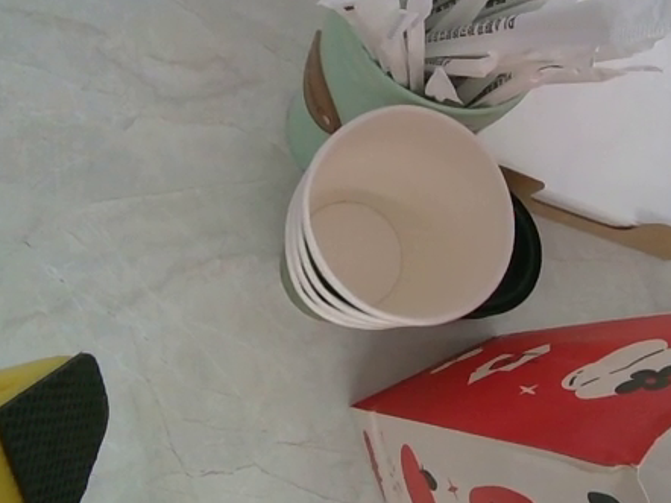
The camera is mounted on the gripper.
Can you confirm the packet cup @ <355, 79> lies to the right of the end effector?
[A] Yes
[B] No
B
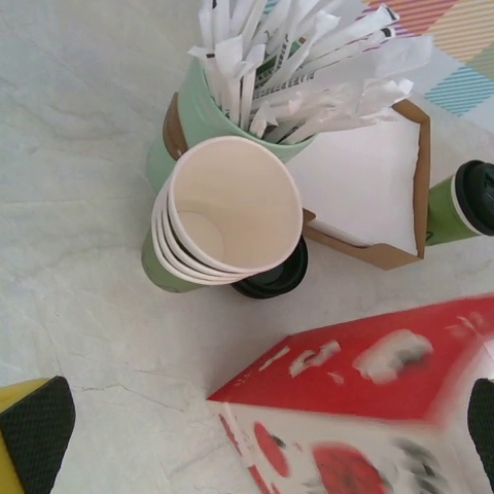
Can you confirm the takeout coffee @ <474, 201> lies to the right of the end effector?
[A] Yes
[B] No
A
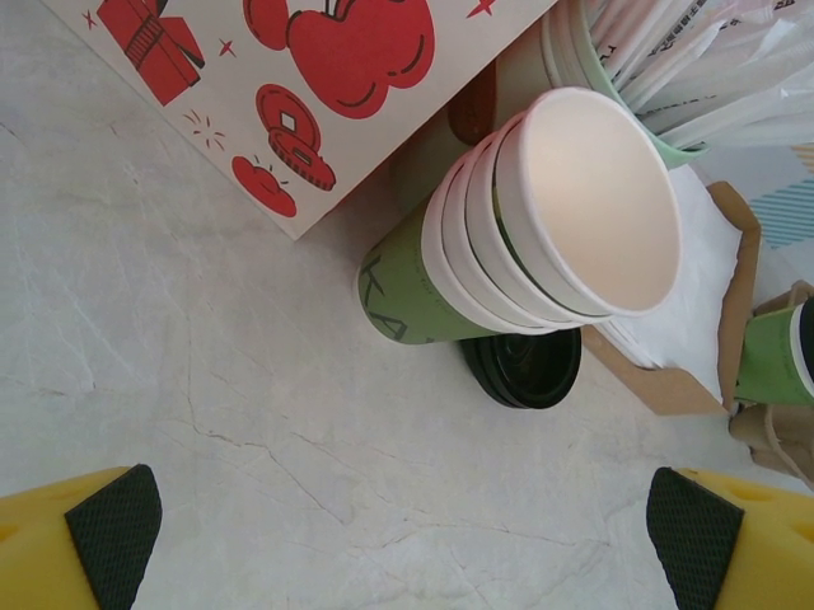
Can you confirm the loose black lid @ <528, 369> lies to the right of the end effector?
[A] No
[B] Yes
B
